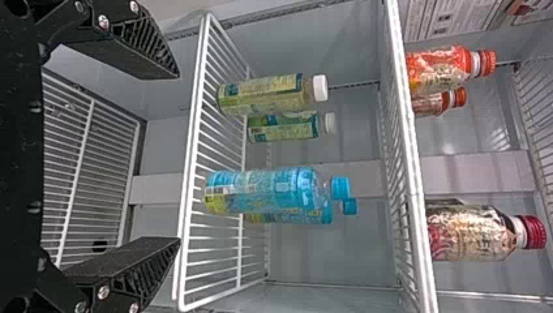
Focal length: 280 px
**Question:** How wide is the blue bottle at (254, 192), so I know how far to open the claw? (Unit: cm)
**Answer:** roughly 6 cm

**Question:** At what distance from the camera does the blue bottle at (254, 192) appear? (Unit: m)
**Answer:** The depth is 0.38 m.

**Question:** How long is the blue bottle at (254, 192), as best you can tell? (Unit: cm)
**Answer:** About 20 cm, I think.

